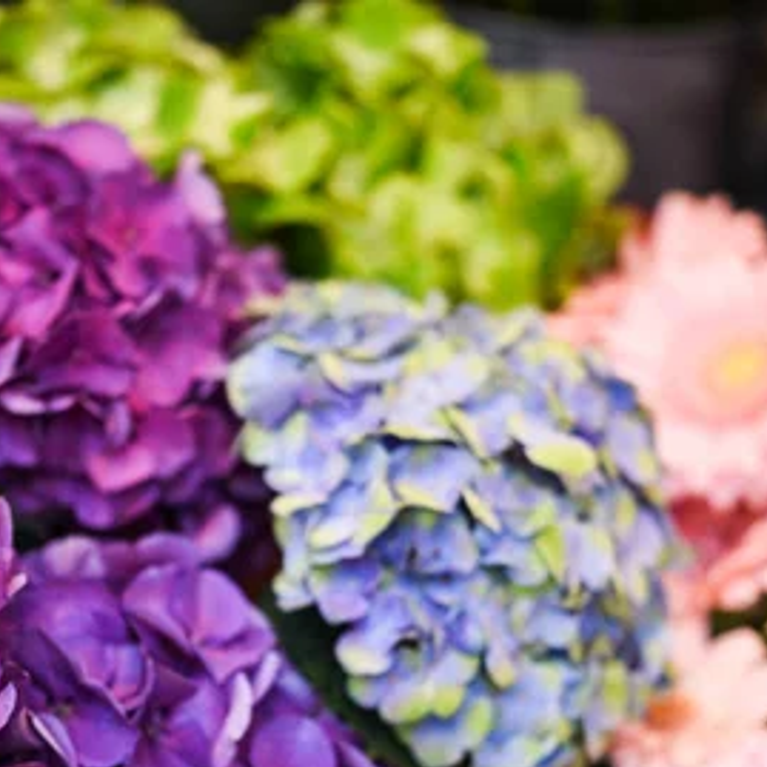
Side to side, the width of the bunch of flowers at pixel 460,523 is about 12.0 centimeters.
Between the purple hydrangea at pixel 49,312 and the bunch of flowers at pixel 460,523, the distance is 14.1 centimeters.
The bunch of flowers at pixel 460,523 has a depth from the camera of 83.4 centimeters.
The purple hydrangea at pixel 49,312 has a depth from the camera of 85.0 centimeters.
